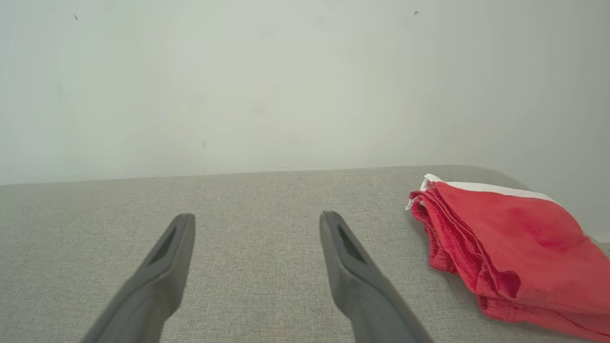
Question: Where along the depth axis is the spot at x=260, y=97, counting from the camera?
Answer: 59.0cm

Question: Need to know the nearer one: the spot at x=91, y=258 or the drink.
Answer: not in this picture

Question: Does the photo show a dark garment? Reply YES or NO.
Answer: NO

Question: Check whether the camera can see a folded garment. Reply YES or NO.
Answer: YES

